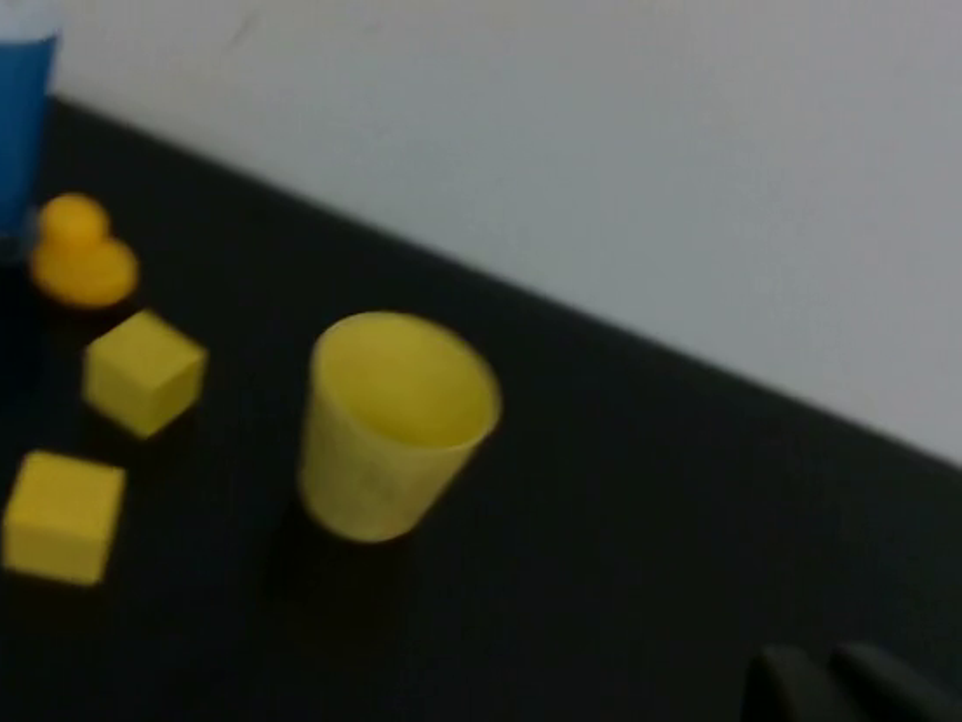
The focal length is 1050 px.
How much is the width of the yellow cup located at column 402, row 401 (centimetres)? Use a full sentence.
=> The breadth of the yellow cup located at column 402, row 401 is about 10.2 cm.
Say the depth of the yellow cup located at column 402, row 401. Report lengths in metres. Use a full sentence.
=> The z-distance from the camera to the yellow cup located at column 402, row 401 is 0.475 m.
